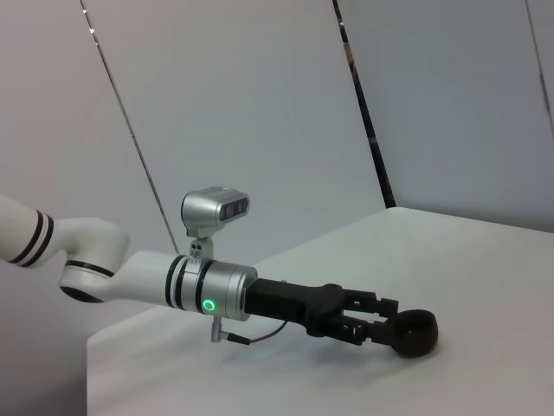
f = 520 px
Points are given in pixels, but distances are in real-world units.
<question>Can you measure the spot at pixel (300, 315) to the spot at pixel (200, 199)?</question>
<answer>around 16 cm</answer>
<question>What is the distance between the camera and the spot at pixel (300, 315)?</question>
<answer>around 52 cm</answer>
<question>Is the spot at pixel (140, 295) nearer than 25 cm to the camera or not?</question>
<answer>no</answer>
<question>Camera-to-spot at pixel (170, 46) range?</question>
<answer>around 83 cm</answer>
